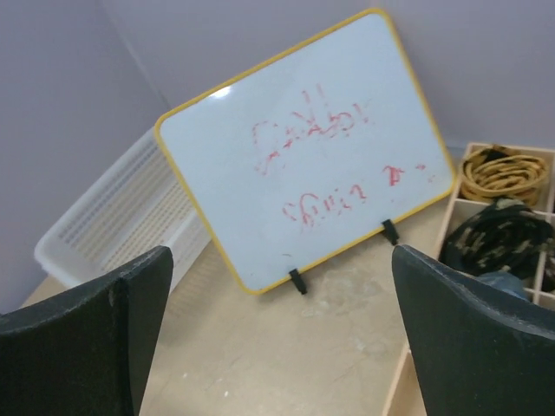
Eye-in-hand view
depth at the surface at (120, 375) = 4.1 inches
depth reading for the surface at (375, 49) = 19.6 inches
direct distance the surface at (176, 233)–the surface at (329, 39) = 13.4 inches
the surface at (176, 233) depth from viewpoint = 21.5 inches
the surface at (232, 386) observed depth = 19.1 inches
